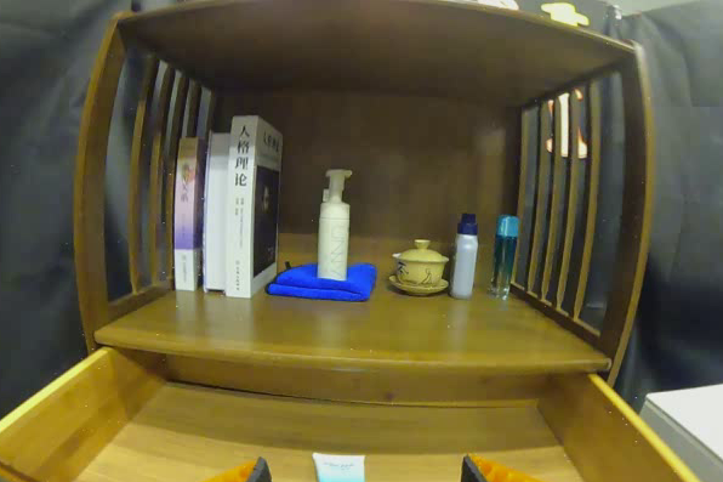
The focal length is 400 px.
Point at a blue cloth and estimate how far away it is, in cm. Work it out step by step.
Location: (299, 283)
Edge pixels: (273, 282), (374, 282)
Apparent span = 374 - 273 = 101 px
True span ~ 13.3 cm
Distance from the camera = focal length * true span / apparent span = 400 * 13.3 / 101 = 52.7 cm
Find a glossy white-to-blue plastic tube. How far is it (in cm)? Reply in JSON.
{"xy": [342, 468], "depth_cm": 30.3}
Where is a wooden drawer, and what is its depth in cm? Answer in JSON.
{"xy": [121, 435], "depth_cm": 32.7}
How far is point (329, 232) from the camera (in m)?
0.528
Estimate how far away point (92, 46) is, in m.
0.675
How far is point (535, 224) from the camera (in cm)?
52.0
